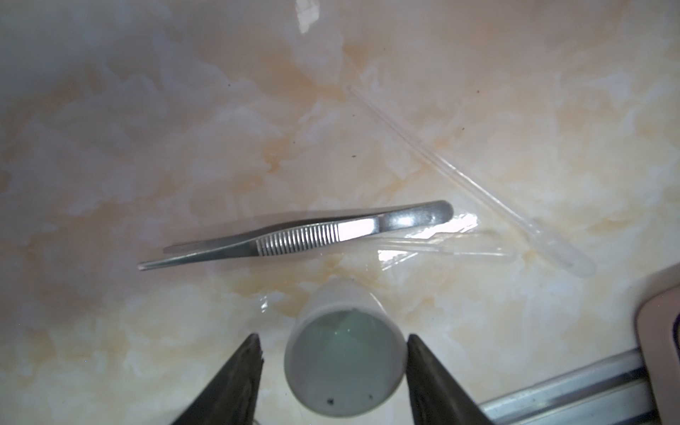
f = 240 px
camera range to the spot at pixel column 495, row 90:
10.9 cm
estimated depth of the spot at pixel column 105, row 243:
11.5 cm
the spot at pixel column 275, row 342 ↔ the spot at pixel column 105, row 243 distance:
9.5 cm
the spot at pixel column 176, row 290 camera range:
11.9 cm
the spot at pixel column 353, row 258 observed depth:
11.9 cm
distance the spot at pixel column 212, row 283 to the spot at pixel column 117, row 370:
7.0 cm
